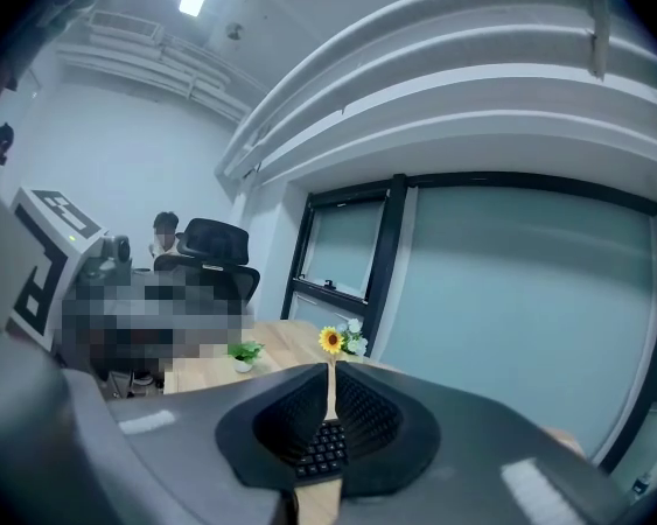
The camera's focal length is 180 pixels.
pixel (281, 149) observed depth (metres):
1.51
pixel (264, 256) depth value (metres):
1.54
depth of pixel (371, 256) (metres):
1.19
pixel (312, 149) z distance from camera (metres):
1.30
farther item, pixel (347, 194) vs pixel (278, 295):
pixel (278, 295)
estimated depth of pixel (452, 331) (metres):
0.76
